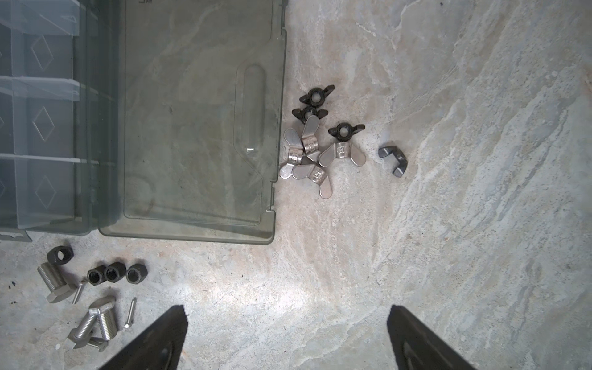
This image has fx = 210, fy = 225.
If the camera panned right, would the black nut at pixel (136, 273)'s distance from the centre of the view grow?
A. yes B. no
A. yes
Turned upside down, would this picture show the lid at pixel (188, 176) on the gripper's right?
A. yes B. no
A. yes
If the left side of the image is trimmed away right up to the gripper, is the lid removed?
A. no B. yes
B. yes
